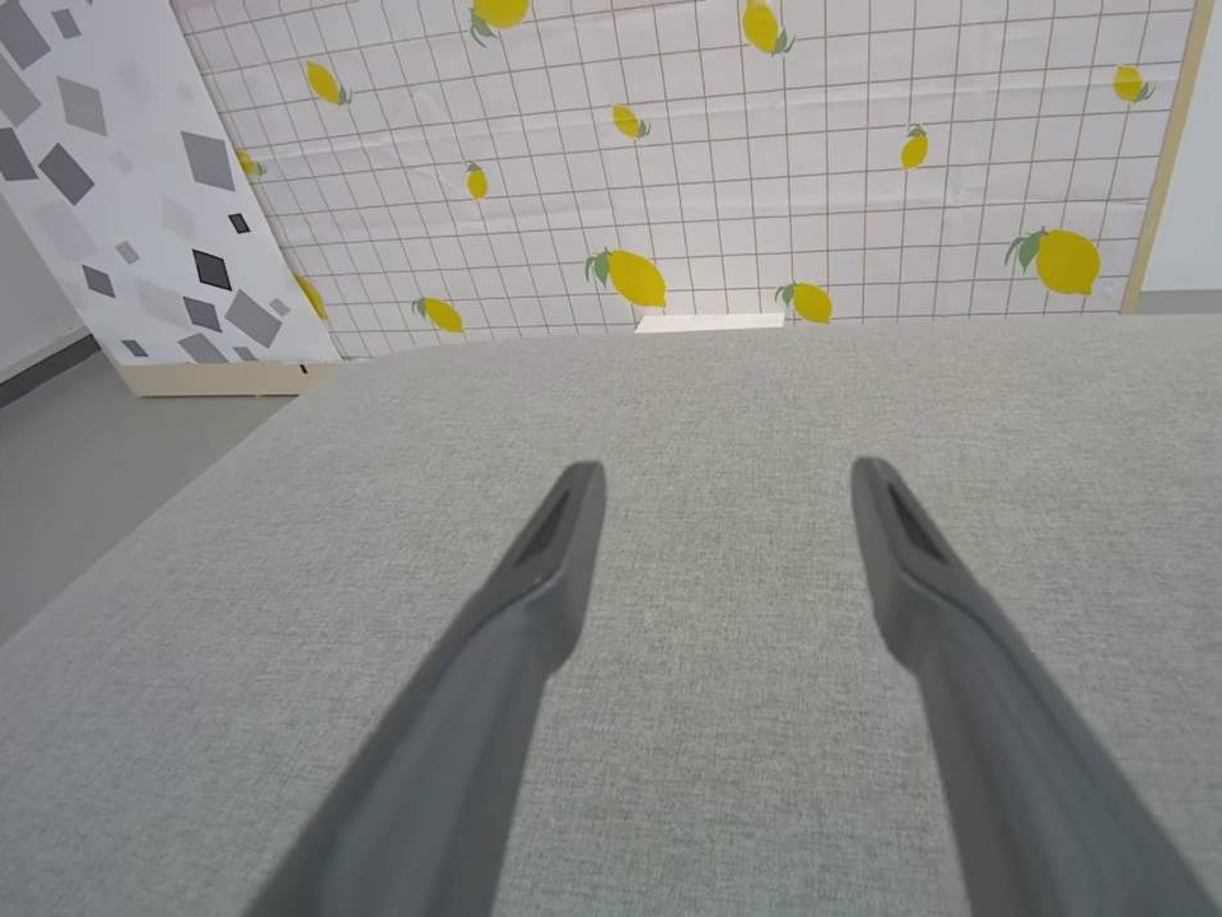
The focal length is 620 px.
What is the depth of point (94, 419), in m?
1.244
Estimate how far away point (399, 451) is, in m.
0.330
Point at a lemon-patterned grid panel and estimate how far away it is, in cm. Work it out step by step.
Pixel: (705, 153)
Edges: (250, 179), (1157, 179)
Apparent size = 1157 - 250 = 907 px
Actual size ≈ 125.5 cm
Depth = focal length · actual size / apparent size = 620 · 125.5 / 907 = 85.8 cm
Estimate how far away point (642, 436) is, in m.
0.305
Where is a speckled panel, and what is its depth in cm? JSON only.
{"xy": [107, 177], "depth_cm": 96.6}
